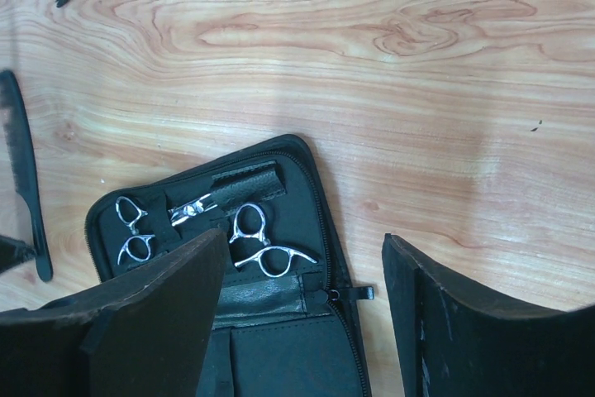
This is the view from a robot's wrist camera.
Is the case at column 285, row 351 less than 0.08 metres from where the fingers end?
Nope
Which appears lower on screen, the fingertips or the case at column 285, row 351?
The case at column 285, row 351
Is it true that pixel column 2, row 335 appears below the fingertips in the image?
Yep
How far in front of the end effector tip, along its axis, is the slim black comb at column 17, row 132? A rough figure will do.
~18 centimetres
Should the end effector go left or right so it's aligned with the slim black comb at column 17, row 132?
Left
